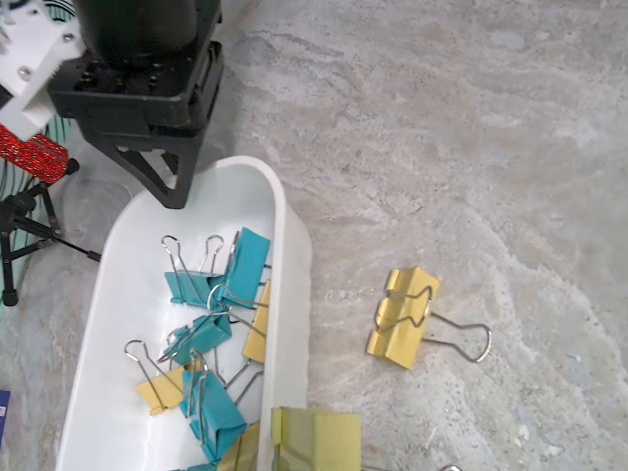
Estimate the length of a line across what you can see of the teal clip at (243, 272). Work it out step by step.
Physical size ≈ 5.0 cm
Edges: (235, 303), (255, 233)
Size in the image = sqrt((255 - 235)^2 + (303 - 233)^2) = 73 px
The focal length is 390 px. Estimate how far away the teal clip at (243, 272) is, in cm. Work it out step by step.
Distance = focal length * physical size / size in the image = 390 * 5.0 / 73 = 26.7 cm
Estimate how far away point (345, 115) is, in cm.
30.7
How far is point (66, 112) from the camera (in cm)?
18.9
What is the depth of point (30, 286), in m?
0.492
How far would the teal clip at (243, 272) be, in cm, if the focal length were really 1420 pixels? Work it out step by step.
Distance = focal length * physical size / size in the image = 1420 * 5.0 / 73 = 97.3 cm
